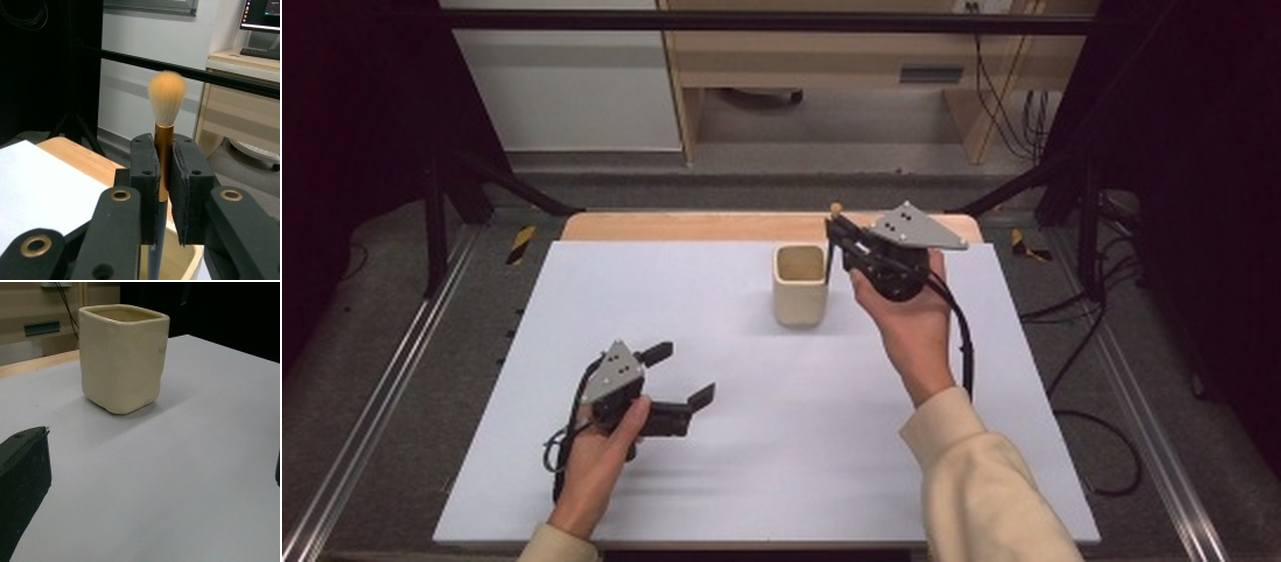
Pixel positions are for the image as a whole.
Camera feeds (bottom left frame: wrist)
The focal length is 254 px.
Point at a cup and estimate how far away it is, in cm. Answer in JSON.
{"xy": [123, 357], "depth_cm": 25.5}
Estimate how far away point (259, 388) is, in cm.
39.7
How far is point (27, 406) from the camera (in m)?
0.306
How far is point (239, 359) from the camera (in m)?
0.506
